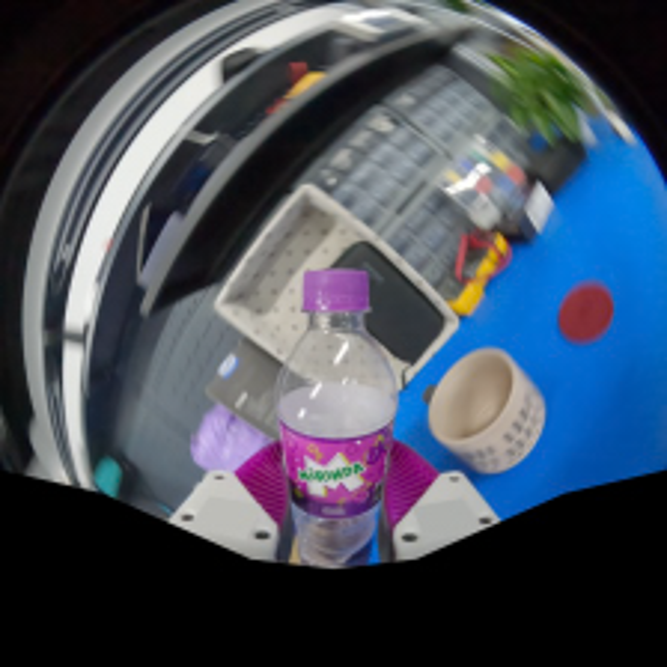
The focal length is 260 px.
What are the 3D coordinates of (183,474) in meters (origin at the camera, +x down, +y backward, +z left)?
(0.627, -0.868, 0.665)

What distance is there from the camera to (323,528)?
11.3cm

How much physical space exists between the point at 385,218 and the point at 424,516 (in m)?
0.480

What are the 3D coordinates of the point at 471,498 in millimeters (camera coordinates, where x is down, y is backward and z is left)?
(63, -73, -52)

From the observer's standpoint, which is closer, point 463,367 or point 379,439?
point 379,439

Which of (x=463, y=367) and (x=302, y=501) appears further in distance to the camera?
(x=463, y=367)

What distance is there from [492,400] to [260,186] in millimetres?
550

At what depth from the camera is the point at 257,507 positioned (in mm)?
76

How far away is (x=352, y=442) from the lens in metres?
0.098

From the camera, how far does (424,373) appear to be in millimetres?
424

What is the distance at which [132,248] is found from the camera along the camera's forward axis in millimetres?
463

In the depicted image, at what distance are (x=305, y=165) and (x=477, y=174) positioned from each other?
408mm

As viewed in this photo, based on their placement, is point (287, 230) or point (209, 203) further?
point (287, 230)

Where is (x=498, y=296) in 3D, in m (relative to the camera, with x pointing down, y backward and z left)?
(-0.059, -0.362, -0.269)

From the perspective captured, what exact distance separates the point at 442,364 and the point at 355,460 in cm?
34.1

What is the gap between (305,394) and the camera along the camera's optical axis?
0.329ft

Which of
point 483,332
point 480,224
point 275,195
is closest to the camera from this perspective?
point 483,332

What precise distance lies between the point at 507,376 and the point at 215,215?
45.3cm

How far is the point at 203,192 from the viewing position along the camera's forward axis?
299 mm

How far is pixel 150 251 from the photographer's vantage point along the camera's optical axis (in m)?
0.399

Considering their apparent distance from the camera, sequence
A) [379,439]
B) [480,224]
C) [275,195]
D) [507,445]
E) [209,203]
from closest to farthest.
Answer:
[379,439] < [507,445] < [209,203] < [480,224] < [275,195]

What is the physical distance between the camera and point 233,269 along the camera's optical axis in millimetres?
627

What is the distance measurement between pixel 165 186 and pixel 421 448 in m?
0.707
